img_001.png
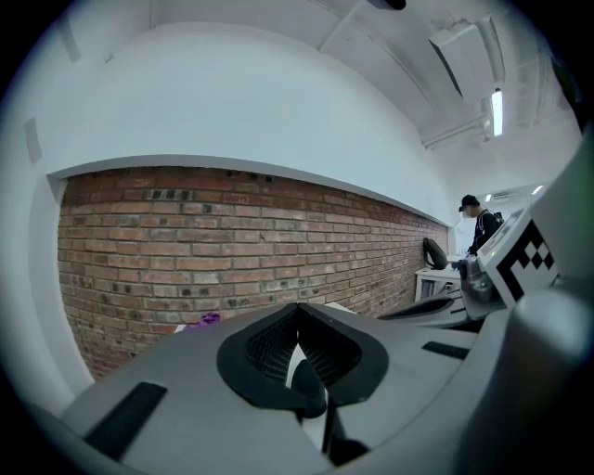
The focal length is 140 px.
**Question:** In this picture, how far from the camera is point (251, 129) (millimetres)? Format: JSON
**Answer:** {"answer_mm": 495}

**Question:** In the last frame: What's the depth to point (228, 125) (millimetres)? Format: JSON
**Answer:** {"answer_mm": 455}

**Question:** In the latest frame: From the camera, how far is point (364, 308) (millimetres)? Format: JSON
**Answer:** {"answer_mm": 908}

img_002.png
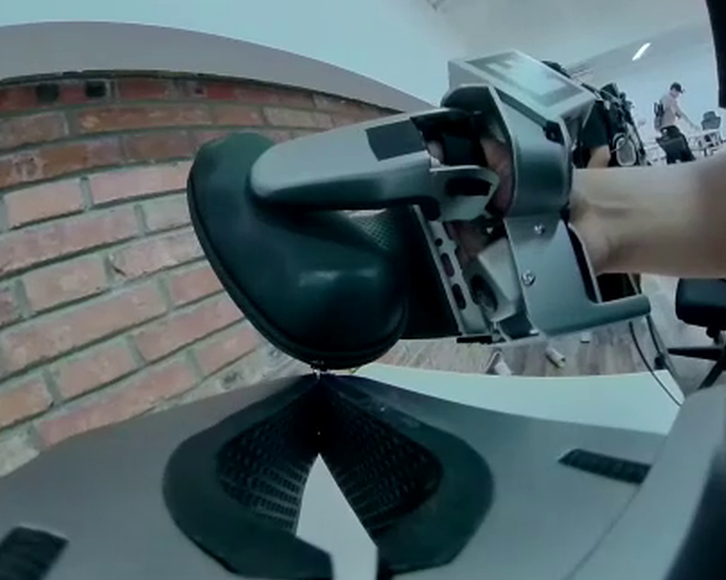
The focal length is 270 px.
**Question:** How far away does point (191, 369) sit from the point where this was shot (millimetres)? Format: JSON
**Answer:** {"answer_mm": 359}

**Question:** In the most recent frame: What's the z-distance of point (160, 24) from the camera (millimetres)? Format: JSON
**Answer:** {"answer_mm": 183}

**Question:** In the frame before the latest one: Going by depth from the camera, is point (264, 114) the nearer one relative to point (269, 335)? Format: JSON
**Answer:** {"answer": false}

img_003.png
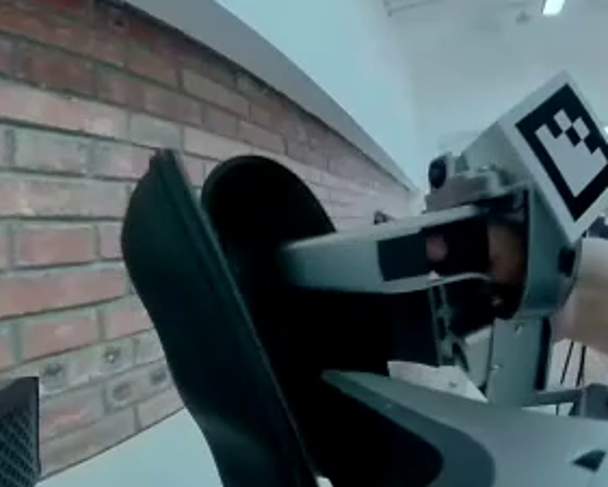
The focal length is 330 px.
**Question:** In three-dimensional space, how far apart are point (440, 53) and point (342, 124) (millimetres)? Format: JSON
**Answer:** {"answer_mm": 3087}

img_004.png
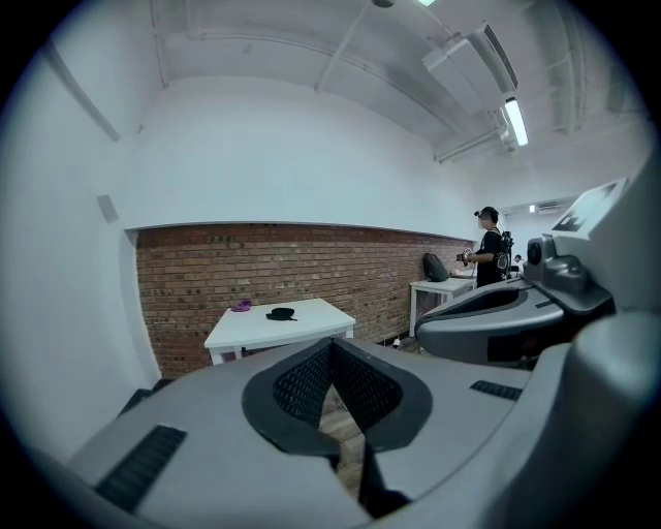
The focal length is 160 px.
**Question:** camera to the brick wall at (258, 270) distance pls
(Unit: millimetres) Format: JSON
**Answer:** {"answer_mm": 1233}

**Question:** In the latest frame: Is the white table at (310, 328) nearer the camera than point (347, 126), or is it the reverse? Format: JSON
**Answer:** {"answer": "white table at (310, 328)"}

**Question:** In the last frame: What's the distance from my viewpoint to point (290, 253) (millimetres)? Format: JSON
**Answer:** {"answer_mm": 1348}

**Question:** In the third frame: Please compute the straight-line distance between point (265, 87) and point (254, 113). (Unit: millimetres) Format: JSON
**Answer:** {"answer_mm": 108}

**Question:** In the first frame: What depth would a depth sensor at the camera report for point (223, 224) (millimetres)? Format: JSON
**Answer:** {"answer_mm": 568}

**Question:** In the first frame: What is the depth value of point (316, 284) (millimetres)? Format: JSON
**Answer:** {"answer_mm": 744}

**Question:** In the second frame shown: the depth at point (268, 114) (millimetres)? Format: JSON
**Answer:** {"answer_mm": 491}

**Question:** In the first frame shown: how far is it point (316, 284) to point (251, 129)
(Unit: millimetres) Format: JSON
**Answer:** {"answer_mm": 817}

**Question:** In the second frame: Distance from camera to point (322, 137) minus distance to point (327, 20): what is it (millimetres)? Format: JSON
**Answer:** {"answer_mm": -357}

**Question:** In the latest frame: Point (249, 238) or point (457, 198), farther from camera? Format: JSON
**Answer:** {"answer": "point (457, 198)"}

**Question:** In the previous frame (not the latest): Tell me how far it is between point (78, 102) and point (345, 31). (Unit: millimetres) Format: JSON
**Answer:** {"answer_mm": 1015}

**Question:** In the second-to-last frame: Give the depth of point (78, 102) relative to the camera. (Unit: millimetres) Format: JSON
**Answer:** {"answer_mm": 337}

